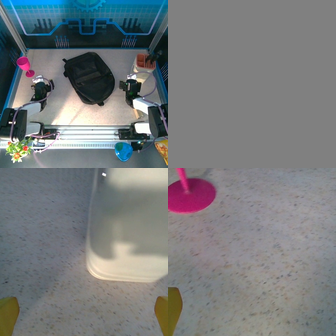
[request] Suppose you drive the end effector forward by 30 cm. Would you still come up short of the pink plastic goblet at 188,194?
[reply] no
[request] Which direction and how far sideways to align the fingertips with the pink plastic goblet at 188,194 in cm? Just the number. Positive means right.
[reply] -12
